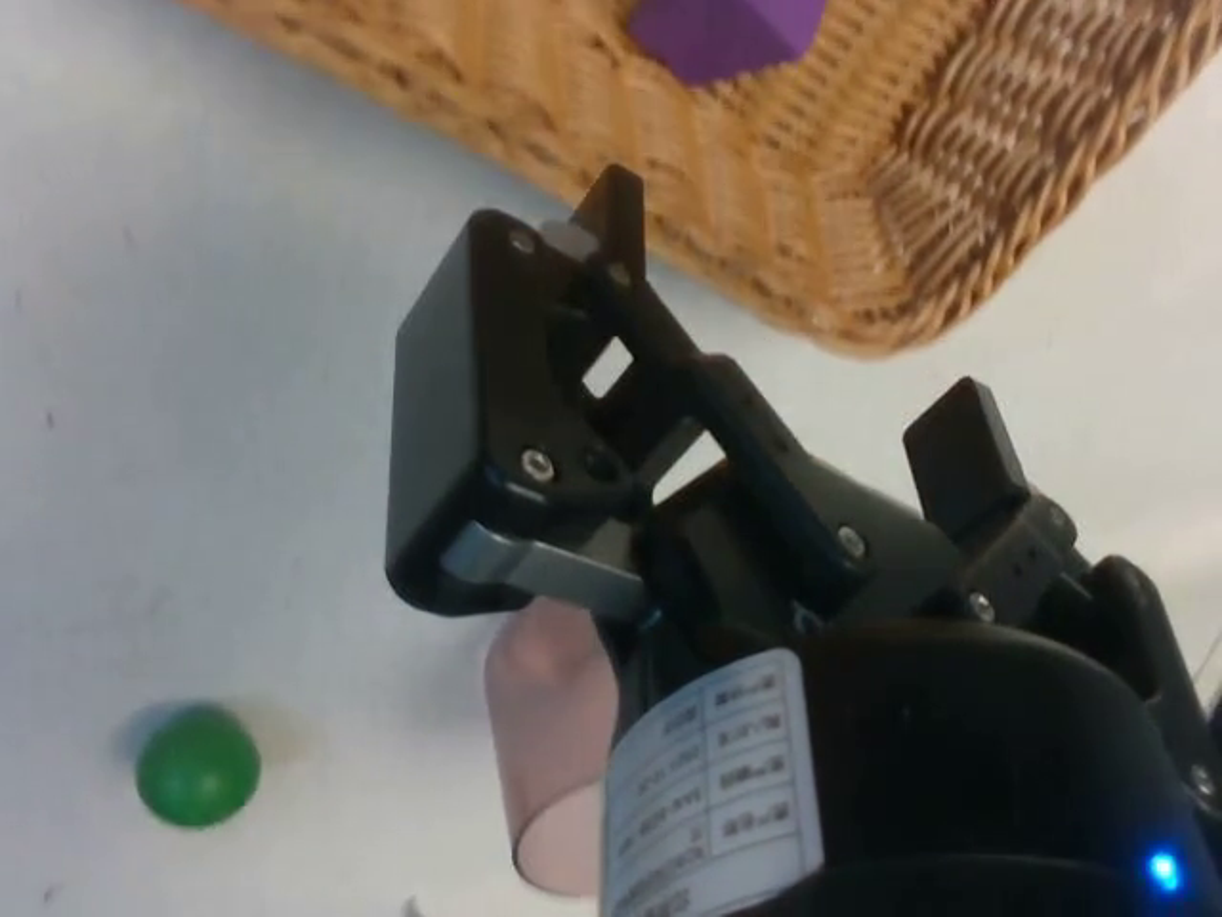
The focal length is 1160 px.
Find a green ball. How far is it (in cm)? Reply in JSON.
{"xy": [197, 768], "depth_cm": 43.0}
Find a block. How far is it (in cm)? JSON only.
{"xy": [711, 39], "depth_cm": 30.6}
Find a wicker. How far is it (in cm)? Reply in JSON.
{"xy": [860, 190], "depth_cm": 36.2}
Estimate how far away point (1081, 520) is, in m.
0.50
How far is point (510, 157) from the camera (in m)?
0.28
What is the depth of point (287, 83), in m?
0.32
